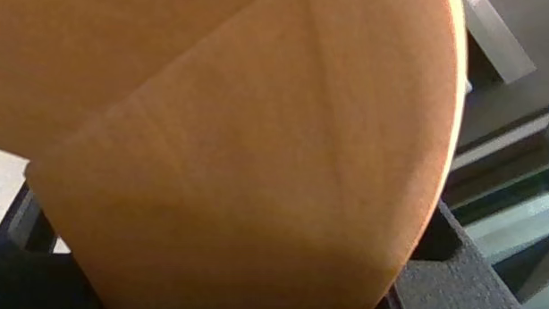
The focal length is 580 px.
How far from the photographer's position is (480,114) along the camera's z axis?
139.6cm

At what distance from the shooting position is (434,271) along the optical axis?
9.2cm

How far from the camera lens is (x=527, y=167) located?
1.335 m

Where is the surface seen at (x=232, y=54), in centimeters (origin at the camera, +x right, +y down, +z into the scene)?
(-0.5, -1.1, 6.5)

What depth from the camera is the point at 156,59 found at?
0.065 metres

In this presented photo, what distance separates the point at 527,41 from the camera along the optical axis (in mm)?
1405

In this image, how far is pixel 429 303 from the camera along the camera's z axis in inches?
3.41

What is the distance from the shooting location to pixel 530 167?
1.333 metres

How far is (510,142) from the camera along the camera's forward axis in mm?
1347

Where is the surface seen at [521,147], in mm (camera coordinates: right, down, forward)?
(505, -20, 1341)

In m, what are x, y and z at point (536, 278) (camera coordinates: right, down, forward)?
(0.122, 0.058, 0.313)

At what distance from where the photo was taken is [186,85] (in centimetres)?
6.7
